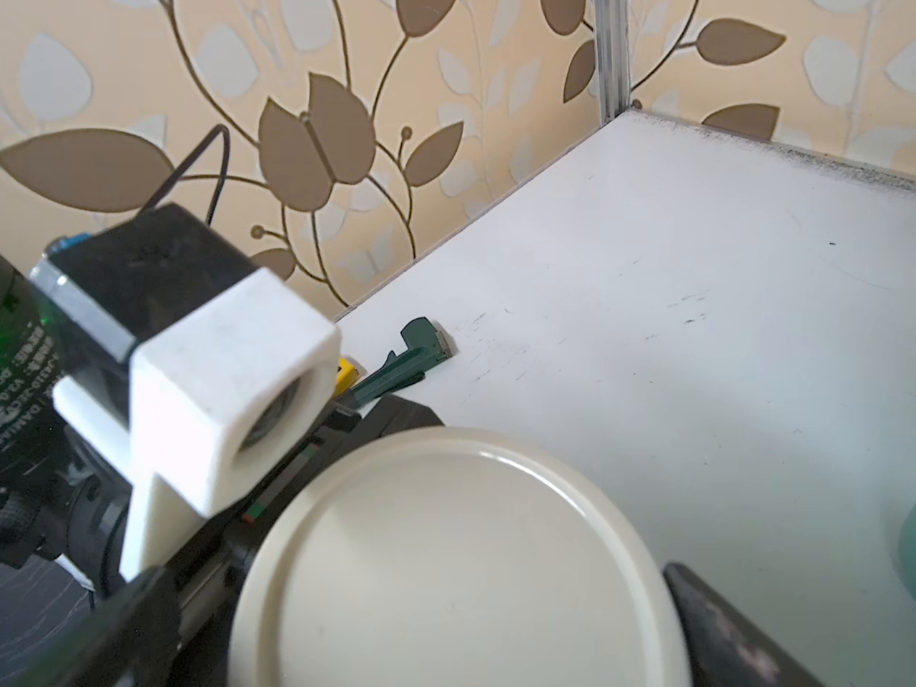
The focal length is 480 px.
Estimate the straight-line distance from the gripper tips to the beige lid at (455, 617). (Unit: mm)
~10 millimeters
